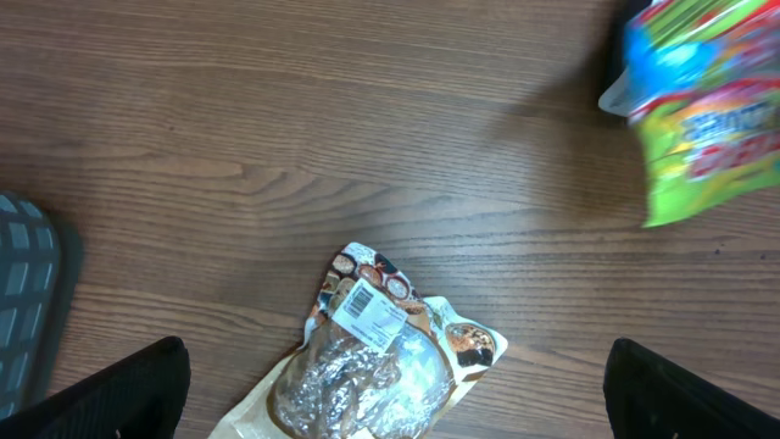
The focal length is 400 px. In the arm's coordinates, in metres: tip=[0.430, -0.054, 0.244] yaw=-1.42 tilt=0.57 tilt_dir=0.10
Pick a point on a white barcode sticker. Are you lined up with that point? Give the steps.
White barcode sticker: pixel (367, 316)
Going straight down, the gripper lands at: (382, 293)
Gap right in the picture ≈ -0.012 m
Gap up in the picture ≈ -0.017 m
Picture right, in the arm's axes = (cos(yaw), sin(yaw)) = (cos(-1.42), sin(-1.42)) = (0.150, -0.989)
Picture up, in the arm's axes = (-sin(yaw), cos(yaw)) = (0.989, 0.150)
Move = gap right × picture right + gap up × picture up = -0.012 × (0.150, -0.989) + (-0.017) × (0.989, 0.150) = (-0.019, 0.009) m
Target = tip + move = (0.430, -0.054) + (-0.019, 0.009) = (0.411, -0.045) m
Distance to move = √((-0.019)² + 0.009²) = 0.021 m
Lined up (within 0.02 m)? 0.021 ≥ 0.02, so no
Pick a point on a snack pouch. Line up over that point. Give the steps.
Snack pouch: pixel (391, 359)
Going straight down, the gripper lands at: (382, 293)
Gap right in the picture ≈ 0.008 m
Gap up in the picture ≈ -0.049 m
Picture right, in the arm's axes = (cos(yaw), sin(yaw)) = (cos(-1.42), sin(-1.42)) = (0.150, -0.989)
Picture up, in the arm's axes = (-sin(yaw), cos(yaw)) = (0.989, 0.150)
Move = gap right × picture right + gap up × picture up = 0.008 × (0.150, -0.989) + (-0.049) × (0.989, 0.150) = (-0.047, -0.015) m
Target = tip + move = (0.430, -0.054) + (-0.047, -0.015) = (0.383, -0.069) m
Distance to move = √((-0.047)² + (-0.015)²) = 0.049 m
Lined up already (within 0.02 m)? 0.049 ≥ 0.02, so no
